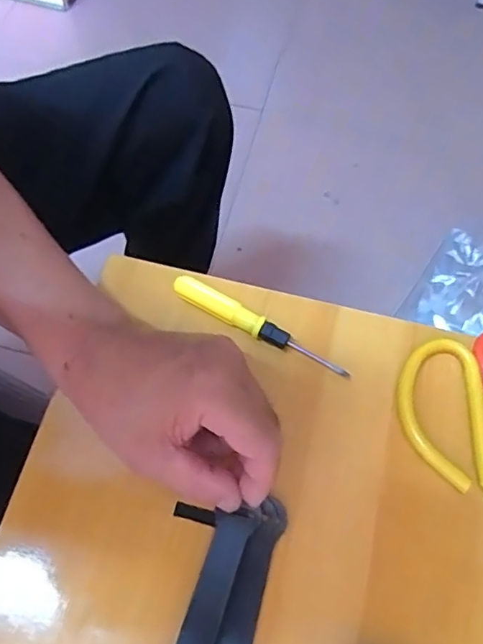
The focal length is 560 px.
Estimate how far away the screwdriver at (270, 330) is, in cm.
36.8
